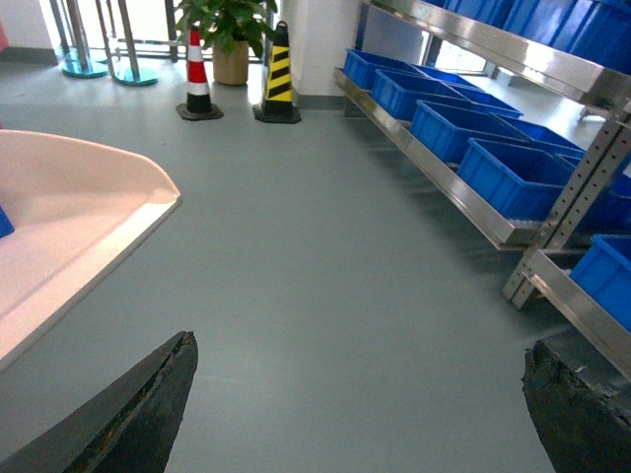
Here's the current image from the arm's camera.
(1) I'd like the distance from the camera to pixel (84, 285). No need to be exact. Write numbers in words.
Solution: Twenty-three centimetres
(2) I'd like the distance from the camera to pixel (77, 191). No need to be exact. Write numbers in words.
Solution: Thirty centimetres
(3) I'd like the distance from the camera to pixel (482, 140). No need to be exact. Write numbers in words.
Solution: One hundred sixty-two centimetres
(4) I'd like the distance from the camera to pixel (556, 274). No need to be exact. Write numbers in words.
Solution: One hundred twenty-six centimetres
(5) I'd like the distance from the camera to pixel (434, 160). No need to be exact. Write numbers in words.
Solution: One hundred seventy-nine centimetres
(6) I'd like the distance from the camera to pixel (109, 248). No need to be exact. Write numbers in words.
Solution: Twenty-five centimetres
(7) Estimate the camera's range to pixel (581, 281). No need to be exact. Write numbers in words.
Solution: One hundred twenty-one centimetres
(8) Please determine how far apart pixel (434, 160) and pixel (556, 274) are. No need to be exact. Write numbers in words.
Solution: Seventy-six centimetres
